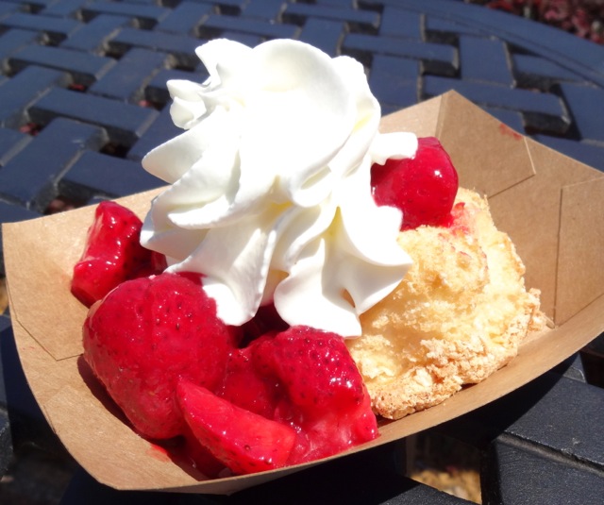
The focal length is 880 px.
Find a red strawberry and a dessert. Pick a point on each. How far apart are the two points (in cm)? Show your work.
Red strawberry: pixel (157, 345), depth ≈ 20.1 cm
Dessert: pixel (292, 270), depth ≈ 21.7 cm
Difference across the image ≈ 3.5 cm
Depth difference = 21.7 − 20.1 = 1.6 cm
Straight-line distance = √(difference across the image² + depth difference²) = √(3.5² + 1.6²) = 3.8 cm
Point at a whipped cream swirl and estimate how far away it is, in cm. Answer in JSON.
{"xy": [277, 187], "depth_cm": 21.2}
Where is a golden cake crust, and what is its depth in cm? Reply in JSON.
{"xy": [445, 313], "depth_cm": 21.9}
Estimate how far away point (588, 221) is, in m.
0.244
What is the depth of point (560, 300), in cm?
24.2
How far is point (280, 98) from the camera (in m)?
0.223
